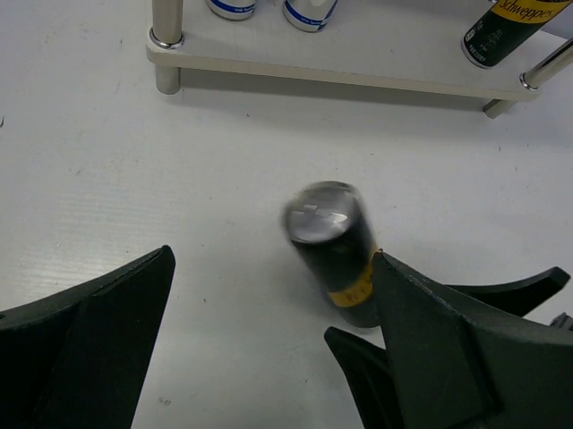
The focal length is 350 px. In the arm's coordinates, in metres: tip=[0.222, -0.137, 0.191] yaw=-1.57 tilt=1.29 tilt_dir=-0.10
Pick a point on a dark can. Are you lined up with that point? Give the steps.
Dark can: at (512, 21)
Where the gripper would land, going straight down: (211, 311)
Offset right in the picture ~ 0.283 m
Offset up in the picture ~ 0.309 m
Picture right, in the arm's axes = (cos(yaw), sin(yaw)) = (cos(-1.57), sin(-1.57)) = (0.001, -1.000)
Picture up, in the arm's axes = (-sin(yaw), cos(yaw)) = (1.000, 0.001)
Move = offset right * picture right + offset up * picture up = 0.283 * (0.001, -1.000) + 0.309 * (1.000, 0.001) = (0.309, -0.283) m
New position = tip + move = (0.222, -0.137) + (0.309, -0.283) = (0.531, -0.420) m
Length of the move = sqrt(0.309**2 + (-0.283)**2) = 0.419 m
Lined up (within 0.02 m)? 0.419 >= 0.02, so no
